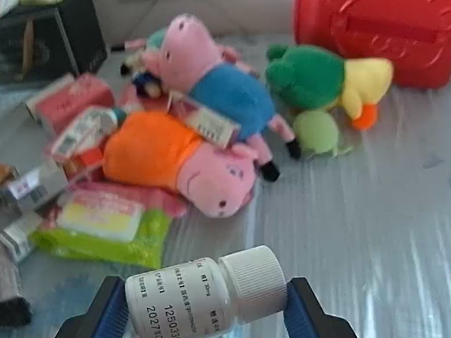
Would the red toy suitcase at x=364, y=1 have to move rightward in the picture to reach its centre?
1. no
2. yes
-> 1.
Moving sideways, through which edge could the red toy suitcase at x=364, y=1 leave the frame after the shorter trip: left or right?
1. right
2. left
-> 1.
